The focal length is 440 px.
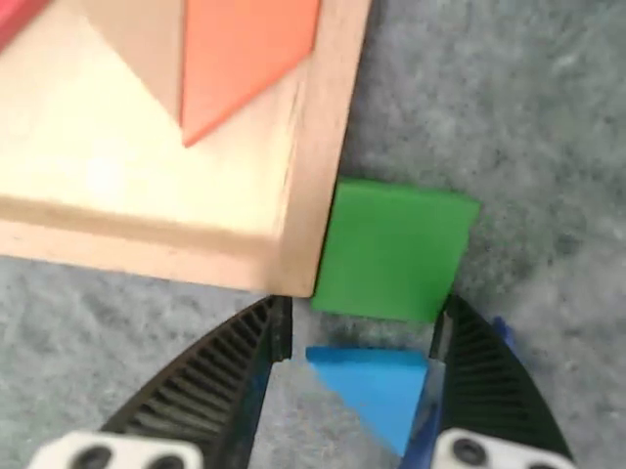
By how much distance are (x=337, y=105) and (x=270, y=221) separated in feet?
0.121

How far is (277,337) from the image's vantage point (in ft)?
0.389

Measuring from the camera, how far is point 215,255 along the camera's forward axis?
119mm

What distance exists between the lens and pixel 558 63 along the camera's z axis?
10.0 centimetres

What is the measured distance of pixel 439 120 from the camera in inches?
4.18

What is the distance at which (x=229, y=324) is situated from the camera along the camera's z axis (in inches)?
4.33

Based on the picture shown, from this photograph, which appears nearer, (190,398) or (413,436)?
(190,398)

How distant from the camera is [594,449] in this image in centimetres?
15.0

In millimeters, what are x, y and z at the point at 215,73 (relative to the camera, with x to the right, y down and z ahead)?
(-21, -36, 102)

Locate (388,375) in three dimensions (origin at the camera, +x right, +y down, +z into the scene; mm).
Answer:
(24, 43, 130)

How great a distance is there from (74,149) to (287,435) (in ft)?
0.367

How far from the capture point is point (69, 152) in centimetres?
11.5

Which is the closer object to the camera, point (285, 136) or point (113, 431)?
point (113, 431)

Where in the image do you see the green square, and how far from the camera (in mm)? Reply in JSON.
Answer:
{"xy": [396, 249], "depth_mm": 116}

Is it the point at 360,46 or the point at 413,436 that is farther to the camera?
the point at 413,436

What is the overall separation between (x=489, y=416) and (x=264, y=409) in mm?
84

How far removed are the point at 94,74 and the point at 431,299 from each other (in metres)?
0.103

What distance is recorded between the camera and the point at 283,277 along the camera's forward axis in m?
0.122
